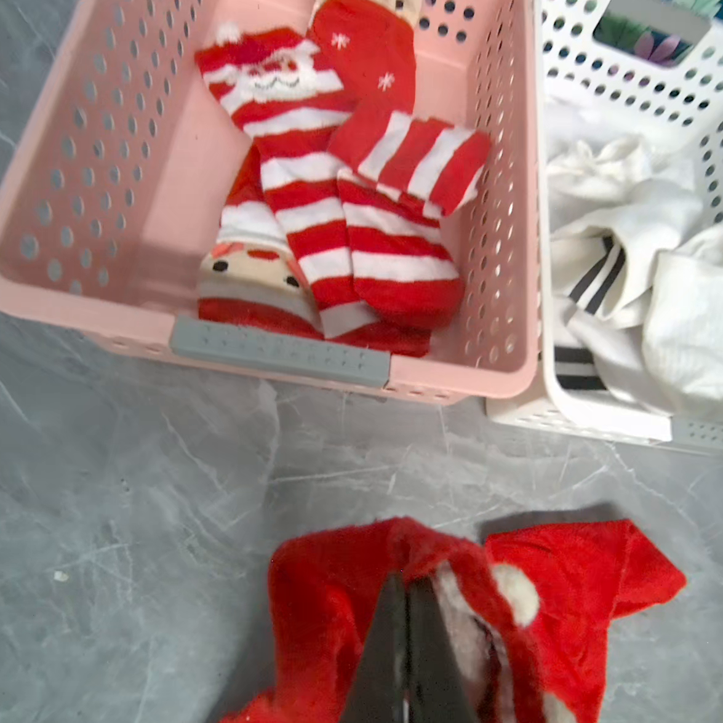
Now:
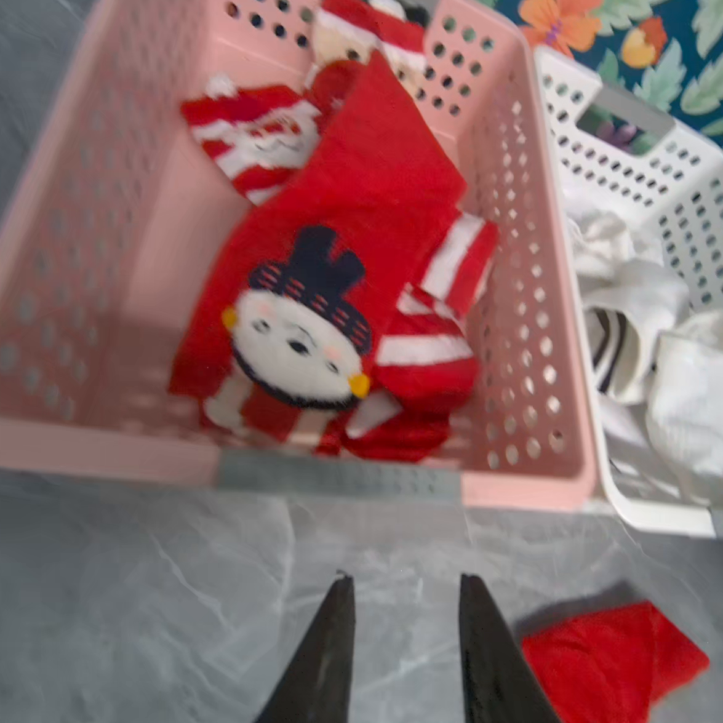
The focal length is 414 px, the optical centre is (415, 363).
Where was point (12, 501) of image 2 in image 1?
[61, 378]
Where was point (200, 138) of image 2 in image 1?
[208, 83]
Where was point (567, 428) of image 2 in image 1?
[517, 327]
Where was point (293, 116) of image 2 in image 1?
[292, 55]
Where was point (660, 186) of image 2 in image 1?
[700, 101]
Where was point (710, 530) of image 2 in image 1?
[668, 437]
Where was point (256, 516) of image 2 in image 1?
[249, 407]
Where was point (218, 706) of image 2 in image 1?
[211, 548]
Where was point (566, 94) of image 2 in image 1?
[577, 3]
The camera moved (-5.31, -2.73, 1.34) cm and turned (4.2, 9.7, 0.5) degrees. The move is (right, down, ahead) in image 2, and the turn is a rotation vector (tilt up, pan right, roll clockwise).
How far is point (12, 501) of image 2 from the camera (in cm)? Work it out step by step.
Same point in image 1: (61, 378)
Lens distortion: small, but non-square pixels can throw off triangulation
Estimated depth: about 15.9 cm
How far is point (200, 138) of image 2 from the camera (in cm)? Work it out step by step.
Same point in image 1: (208, 83)
Lens distortion: small, but non-square pixels can throw off triangulation
Estimated depth: about 23.0 cm
